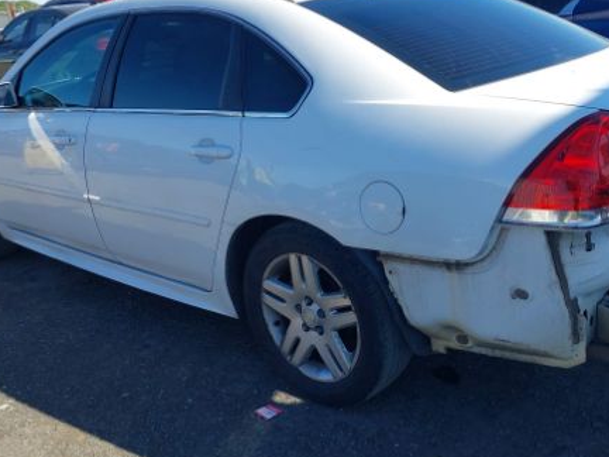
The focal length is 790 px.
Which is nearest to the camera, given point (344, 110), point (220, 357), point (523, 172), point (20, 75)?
point (523, 172)

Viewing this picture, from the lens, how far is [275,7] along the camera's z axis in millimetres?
3197

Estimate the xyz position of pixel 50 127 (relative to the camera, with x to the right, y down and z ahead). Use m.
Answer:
(-1.29, -0.51, 4.07)

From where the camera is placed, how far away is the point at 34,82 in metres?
4.41

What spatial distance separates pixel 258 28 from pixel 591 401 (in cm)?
196

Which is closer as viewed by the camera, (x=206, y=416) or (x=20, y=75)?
(x=206, y=416)

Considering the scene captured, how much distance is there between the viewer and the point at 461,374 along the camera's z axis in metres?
3.31

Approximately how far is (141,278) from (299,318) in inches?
41.3

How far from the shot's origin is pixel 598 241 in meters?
2.40

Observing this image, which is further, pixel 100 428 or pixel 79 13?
pixel 79 13

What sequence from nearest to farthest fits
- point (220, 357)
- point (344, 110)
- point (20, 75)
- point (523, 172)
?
point (523, 172) → point (344, 110) → point (220, 357) → point (20, 75)

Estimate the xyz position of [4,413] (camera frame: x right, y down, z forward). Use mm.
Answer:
(-1274, 789, 3448)

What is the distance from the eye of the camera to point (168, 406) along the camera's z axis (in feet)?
11.0

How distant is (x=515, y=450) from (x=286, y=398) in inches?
38.0

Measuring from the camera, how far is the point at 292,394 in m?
3.31

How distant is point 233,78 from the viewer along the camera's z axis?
10.5 feet

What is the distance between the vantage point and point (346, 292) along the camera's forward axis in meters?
2.86

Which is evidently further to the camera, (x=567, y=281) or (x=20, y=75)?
(x=20, y=75)

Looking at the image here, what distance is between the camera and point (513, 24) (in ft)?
11.2

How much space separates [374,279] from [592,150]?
0.86m

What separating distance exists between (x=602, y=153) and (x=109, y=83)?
93.0 inches

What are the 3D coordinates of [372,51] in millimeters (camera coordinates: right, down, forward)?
(254, -657, 2902)

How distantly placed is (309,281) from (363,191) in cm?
52
